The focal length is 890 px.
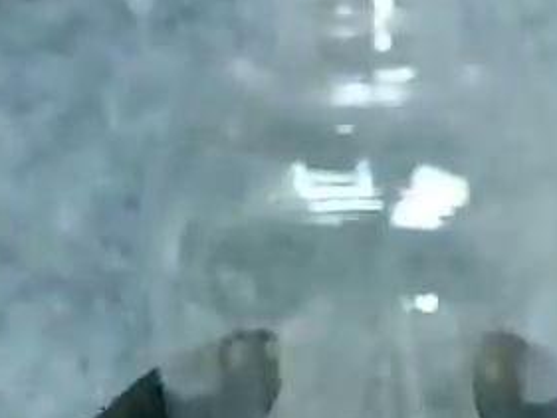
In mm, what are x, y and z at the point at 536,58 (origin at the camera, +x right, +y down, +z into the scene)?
(32, -19, 107)

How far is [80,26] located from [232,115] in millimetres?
22

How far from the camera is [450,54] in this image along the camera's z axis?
0.340 feet

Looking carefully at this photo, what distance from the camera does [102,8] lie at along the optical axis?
11.3 centimetres

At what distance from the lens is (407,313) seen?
0.366ft

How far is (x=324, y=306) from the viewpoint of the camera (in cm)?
11.3

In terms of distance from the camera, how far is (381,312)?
0.367ft

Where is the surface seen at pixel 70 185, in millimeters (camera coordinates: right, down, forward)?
(-26, -3, 121)

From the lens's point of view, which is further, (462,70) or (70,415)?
(70,415)

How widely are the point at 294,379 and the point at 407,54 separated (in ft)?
0.142

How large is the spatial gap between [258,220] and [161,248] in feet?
0.047

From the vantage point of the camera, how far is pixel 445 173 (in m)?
0.107

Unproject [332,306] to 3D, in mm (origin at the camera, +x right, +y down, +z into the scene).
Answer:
(7, 12, 113)

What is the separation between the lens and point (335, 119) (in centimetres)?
10.8

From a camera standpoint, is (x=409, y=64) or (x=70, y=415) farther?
(x=70, y=415)

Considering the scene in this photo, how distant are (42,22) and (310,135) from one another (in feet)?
0.117

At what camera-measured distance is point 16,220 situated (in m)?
0.123

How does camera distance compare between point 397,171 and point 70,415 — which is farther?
point 70,415

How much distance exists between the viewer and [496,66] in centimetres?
10.5
